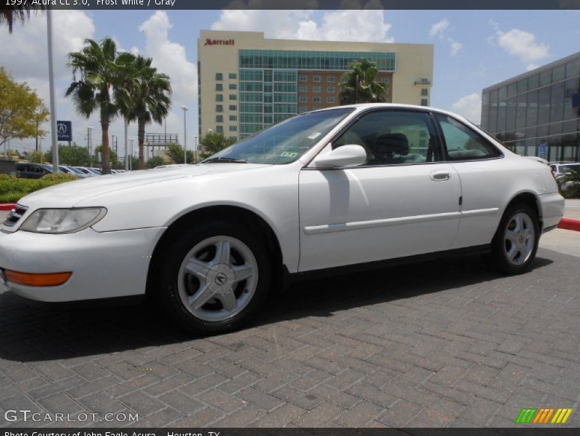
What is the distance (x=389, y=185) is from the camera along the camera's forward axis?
3.45 metres

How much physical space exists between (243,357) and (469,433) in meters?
1.23

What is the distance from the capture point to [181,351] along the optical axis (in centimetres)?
263

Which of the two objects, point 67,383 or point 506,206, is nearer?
point 67,383

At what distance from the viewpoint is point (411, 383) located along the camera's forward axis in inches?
89.0

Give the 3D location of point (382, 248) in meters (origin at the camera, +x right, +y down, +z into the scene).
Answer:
(0.71, 0.23, 3.45)

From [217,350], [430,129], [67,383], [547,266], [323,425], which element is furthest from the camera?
[547,266]

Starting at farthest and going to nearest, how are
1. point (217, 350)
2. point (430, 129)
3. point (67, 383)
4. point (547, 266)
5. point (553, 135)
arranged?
point (553, 135) > point (547, 266) > point (430, 129) > point (217, 350) > point (67, 383)

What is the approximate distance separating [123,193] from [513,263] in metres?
3.62

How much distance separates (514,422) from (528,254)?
2.94 meters

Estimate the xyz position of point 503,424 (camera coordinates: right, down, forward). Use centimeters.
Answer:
(91, 87, 191)

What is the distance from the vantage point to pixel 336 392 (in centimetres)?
217

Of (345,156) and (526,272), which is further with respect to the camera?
(526,272)

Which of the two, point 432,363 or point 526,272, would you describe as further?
point 526,272

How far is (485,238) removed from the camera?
409 cm

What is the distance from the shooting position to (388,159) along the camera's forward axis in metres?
3.63

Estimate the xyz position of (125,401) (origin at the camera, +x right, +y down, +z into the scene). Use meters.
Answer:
(-0.75, 0.84, 2.08)

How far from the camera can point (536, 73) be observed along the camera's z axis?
90.3ft

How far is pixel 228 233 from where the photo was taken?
2835mm

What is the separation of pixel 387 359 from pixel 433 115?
2388mm

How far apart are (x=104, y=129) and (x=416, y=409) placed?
27.4 m

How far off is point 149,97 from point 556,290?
30.8m

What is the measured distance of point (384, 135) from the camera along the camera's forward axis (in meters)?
3.71
